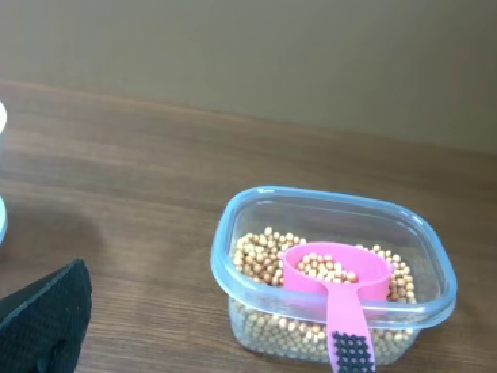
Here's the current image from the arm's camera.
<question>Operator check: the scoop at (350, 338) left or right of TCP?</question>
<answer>Right</answer>
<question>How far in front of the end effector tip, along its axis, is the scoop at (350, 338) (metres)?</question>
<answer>0.077 m</answer>
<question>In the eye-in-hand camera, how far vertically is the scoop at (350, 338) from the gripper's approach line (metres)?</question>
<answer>0.107 m down</answer>
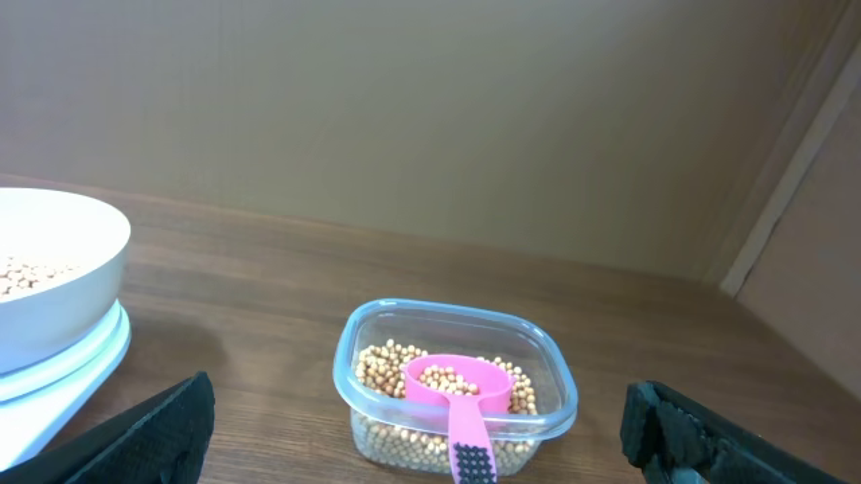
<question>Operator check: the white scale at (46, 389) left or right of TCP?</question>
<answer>Left</answer>
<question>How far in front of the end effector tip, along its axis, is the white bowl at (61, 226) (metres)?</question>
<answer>0.240 m</answer>
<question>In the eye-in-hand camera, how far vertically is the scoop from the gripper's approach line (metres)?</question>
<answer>0.107 m down</answer>
